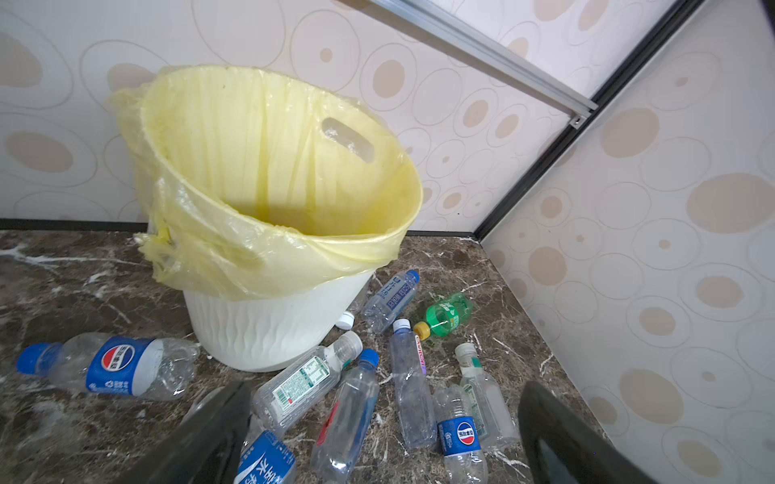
<question>what's the side-to-side gap from the fingers to the Pepsi-labelled bottle at pixel [101, 361]</question>
<answer>left: 11.8 in</answer>
<question>For the pale yellow bag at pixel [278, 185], what's the left/right correction for the gripper?</question>
<answer>left: 6.5 in</answer>
<question>How far are the pincers' tips from the blue cap at pixel [369, 355]?</question>
<answer>14.4 in</answer>
<question>How far in front of the tool tip does the pale yellow bag sit along the approach axis, ignoring sideways offset?</question>
<answer>14.6 in</answer>
